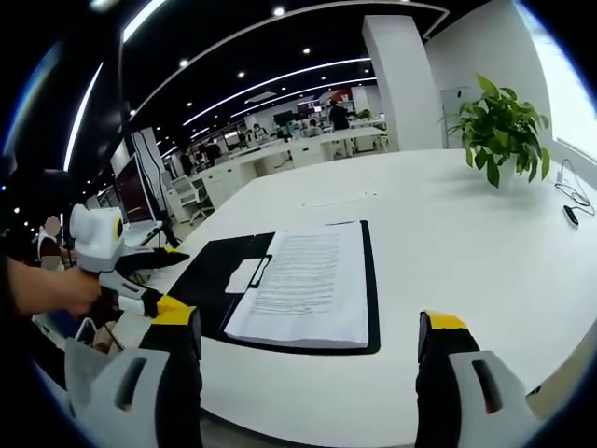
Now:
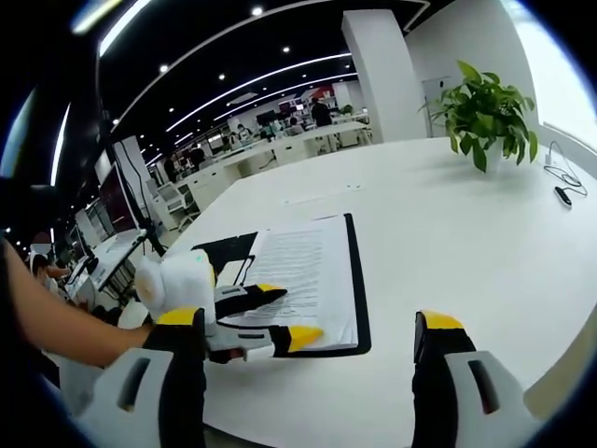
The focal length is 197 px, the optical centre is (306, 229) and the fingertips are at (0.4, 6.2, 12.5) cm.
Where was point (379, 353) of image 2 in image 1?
[388, 353]
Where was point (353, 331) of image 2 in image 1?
[363, 331]
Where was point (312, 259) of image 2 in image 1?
[328, 261]
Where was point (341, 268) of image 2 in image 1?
[356, 271]
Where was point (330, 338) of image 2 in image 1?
[342, 336]
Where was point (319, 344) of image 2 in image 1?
[331, 342]
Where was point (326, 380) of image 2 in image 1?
[335, 376]
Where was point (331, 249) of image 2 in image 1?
[347, 253]
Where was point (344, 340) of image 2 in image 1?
[355, 339]
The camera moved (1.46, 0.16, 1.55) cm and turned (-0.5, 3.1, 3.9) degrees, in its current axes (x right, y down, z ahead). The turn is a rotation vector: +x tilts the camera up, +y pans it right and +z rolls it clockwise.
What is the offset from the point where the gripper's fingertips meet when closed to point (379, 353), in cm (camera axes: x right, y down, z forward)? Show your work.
Same point in image 1: (388, 353)
Lens distortion: too large to triangulate
Depth by eye ~ 18.0 cm
Right of the camera ~ 8.3 cm
Down from the camera ~ 14.0 cm
From the fingertips = (right, down, depth) - fingertips = (8.3, 14.0, 18.0) - (0.4, 6.2, 12.5) = (7.9, 7.8, 5.5) cm
Would closing now pinch that exact spot? no
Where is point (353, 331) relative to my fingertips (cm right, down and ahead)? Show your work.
Same point in image 1: (363, 331)
Lens distortion: too large to triangulate
Depth by eye ~ 20.5 cm
Right of the camera ~ 5.5 cm
Down from the camera ~ 12.0 cm
From the fingertips = (right, down, depth) - fingertips = (5.5, 12.0, 20.5) - (0.4, 6.2, 12.5) = (5.1, 5.8, 8.0) cm
Would closing now pinch that exact spot? no
